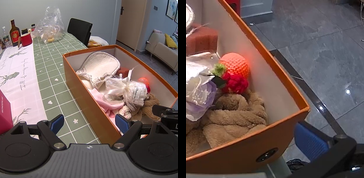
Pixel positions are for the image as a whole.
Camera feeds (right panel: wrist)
Q: How far do you reckon the brown towel located at [236, 116] is from pixel [304, 64] (centimeters)? Just the number.
A: 133.9
Q: How far do you reckon pixel [197, 64] is from pixel [186, 22] (centimeters)? Just the number.
A: 11.1
Q: How far do you reckon pixel [313, 46] is from pixel [207, 29] (centimeters)? Just the number.
A: 145.0
Q: How far do you reckon pixel [283, 50] is from pixel [226, 29] (centimeters)? Just the number.
A: 130.1
Q: Which object, pixel [304, 64] or the brown towel located at [236, 116], has more distance to the camera?
A: pixel [304, 64]
Q: i need the depth for pixel [283, 50]
Use centimeters. Just the number.
A: 157.8
